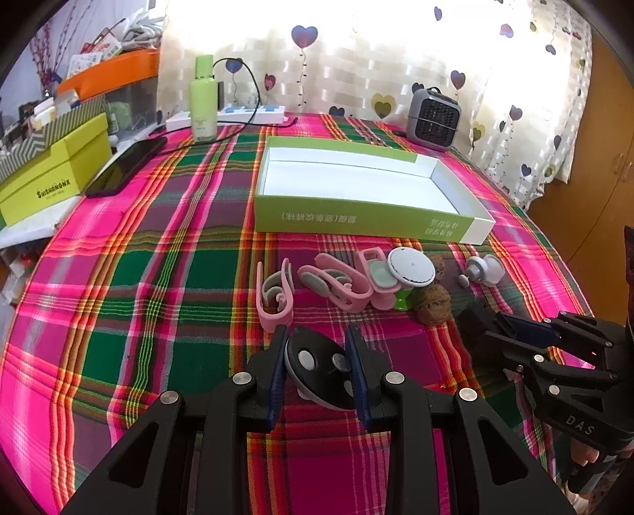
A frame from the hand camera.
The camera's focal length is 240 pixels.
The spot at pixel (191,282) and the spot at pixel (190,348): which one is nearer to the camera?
The spot at pixel (190,348) is the nearer one.
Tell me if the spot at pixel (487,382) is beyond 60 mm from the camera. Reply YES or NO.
YES.
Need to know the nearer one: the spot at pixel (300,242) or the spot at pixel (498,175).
The spot at pixel (300,242) is in front.
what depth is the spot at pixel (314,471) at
The camera is 90 mm from the spot at pixel (314,471).
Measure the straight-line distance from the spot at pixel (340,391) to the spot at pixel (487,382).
About 117 mm.
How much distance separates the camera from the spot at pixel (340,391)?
96 mm or so.
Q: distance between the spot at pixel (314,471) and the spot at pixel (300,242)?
~160 mm
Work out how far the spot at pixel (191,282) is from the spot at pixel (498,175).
Looks like 1071 mm.
